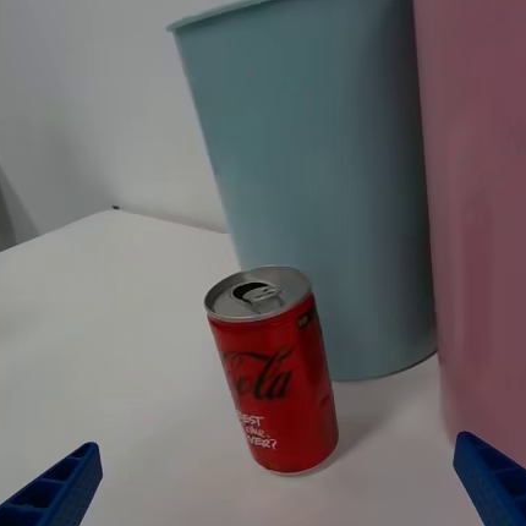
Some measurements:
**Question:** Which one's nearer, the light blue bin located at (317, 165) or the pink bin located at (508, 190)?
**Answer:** The pink bin.

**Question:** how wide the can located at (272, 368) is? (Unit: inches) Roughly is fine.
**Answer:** 2 inches.

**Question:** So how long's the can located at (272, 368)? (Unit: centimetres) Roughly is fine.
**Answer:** 11 centimetres.

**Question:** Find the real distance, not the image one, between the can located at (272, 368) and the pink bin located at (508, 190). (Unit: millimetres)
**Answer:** 120 millimetres.

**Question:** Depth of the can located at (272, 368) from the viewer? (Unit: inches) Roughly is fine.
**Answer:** 9 inches.

